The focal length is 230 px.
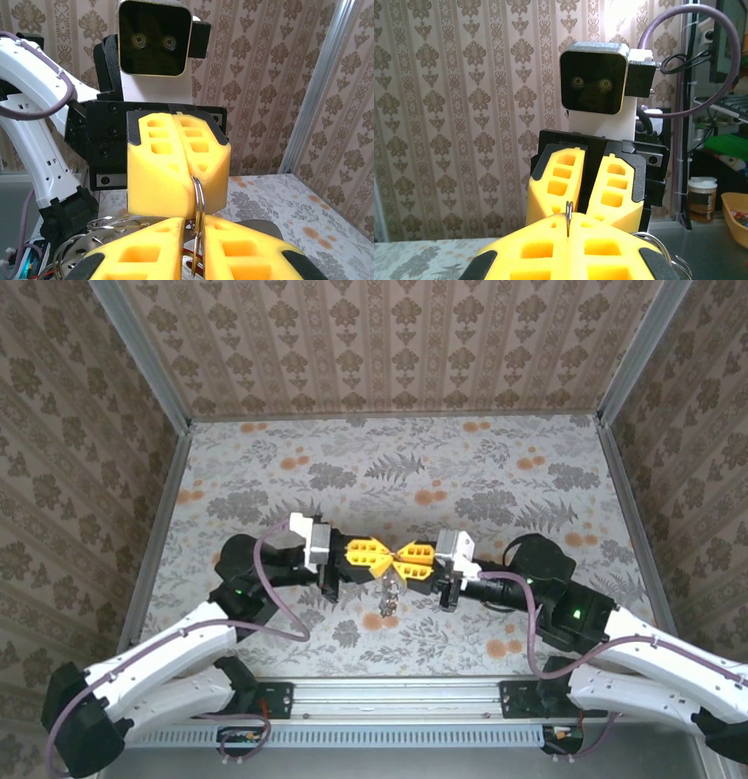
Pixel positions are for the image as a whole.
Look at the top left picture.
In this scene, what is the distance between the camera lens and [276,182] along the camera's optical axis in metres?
0.82

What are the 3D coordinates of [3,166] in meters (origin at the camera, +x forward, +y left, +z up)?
(0.660, 0.543, -0.077)

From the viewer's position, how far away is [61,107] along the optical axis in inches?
10.71

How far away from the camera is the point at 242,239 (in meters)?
0.07

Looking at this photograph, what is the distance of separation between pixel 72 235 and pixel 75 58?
17.51 inches

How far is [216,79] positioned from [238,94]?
0.10 m

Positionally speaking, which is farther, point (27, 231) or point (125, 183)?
point (27, 231)

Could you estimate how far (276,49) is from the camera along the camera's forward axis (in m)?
0.73

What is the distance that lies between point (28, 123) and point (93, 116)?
311 millimetres

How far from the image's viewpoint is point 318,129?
0.83 meters

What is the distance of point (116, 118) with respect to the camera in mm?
146

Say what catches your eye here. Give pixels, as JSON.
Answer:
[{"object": "keyring", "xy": [197, 201]}]

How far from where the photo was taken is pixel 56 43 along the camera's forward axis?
0.57m

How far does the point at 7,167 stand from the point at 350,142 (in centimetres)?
105.1

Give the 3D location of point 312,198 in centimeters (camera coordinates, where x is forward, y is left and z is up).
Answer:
(76.0, -41.4, -19.6)

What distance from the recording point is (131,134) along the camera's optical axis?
0.11 metres

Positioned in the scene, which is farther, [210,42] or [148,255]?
[210,42]
